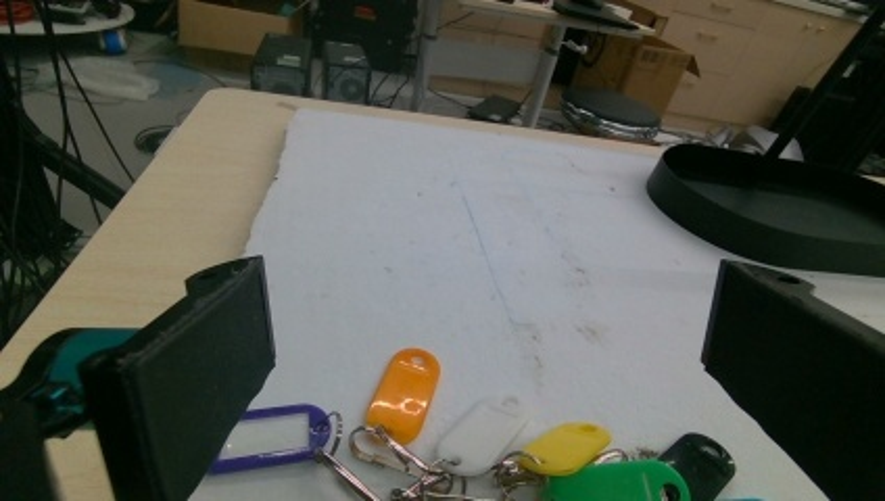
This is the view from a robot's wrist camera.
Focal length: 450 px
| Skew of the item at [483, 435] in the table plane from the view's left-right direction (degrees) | 52 |
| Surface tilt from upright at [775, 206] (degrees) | 89 |
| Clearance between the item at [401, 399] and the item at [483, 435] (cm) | 1.0 |
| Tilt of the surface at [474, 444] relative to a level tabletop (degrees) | 19 |
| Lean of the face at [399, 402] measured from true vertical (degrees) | 86 |
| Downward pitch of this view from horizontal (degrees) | 35 |
